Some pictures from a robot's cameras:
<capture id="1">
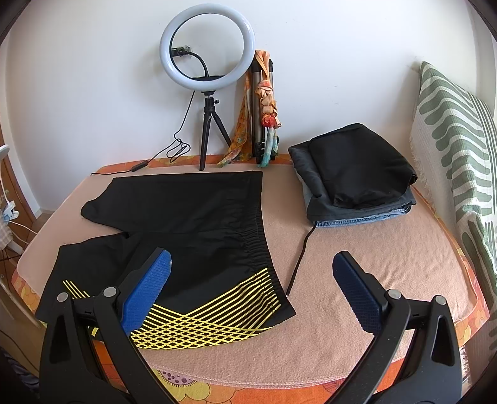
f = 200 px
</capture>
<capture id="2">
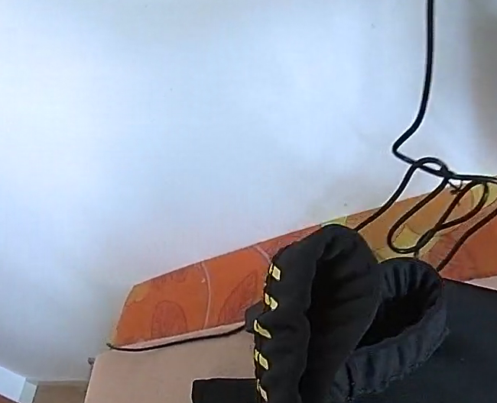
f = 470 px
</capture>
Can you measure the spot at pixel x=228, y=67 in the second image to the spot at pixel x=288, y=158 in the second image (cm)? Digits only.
8.8
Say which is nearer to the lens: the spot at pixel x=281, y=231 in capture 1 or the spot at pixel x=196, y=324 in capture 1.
spot at pixel x=196, y=324 in capture 1
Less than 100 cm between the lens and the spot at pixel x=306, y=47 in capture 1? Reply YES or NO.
YES
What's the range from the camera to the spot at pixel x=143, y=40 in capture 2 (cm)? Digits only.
28.5
